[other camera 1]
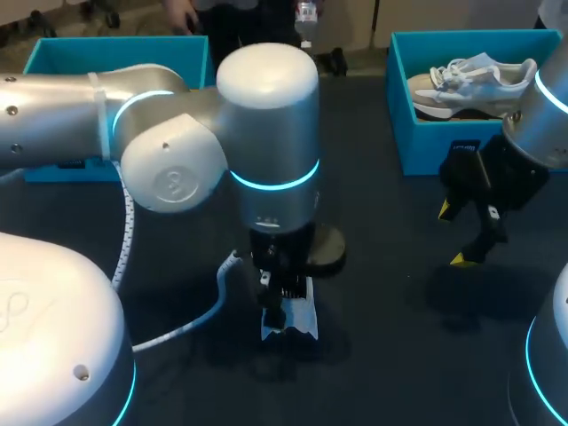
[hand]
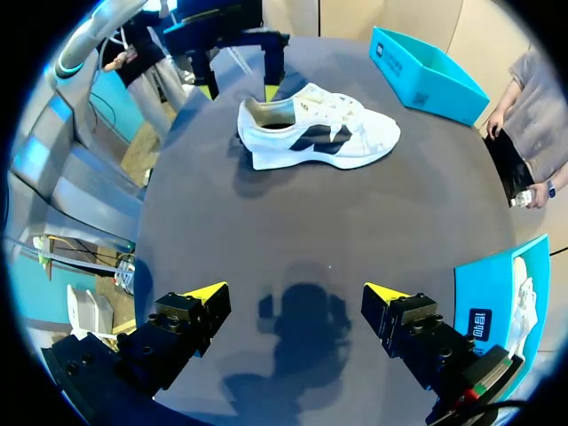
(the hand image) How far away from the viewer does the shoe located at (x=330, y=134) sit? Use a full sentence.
The shoe located at (x=330, y=134) appears at a camera distance of 25.5 cm.
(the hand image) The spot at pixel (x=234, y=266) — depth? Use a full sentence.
The spot at pixel (x=234, y=266) is at a depth of 27.4 cm.
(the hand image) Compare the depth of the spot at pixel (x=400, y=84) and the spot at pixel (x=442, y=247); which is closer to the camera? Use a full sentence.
For the spot at pixel (x=400, y=84) versus the spot at pixel (x=442, y=247), closer to the camera is the spot at pixel (x=442, y=247).
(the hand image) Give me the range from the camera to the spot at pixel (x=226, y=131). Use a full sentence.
The picture puts the spot at pixel (x=226, y=131) at a depth of 36.3 cm.
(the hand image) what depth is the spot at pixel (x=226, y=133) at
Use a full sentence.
The distance from the camera to the spot at pixel (x=226, y=133) is 36.1 cm.
